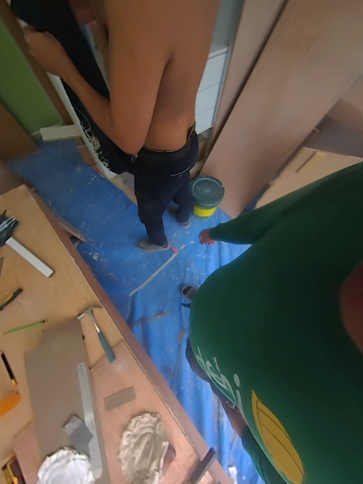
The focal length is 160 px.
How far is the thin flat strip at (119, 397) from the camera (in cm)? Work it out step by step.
Endpoints: (104, 405), (135, 392)
Actual span ≈ 13.0 cm
Span in the image = √((135 − 104)² + (405 − 392)²) = 34 px
Distance = focal length × actual span ÷ span in the image = 160 × 13.0 ÷ 34 = 61.2 cm
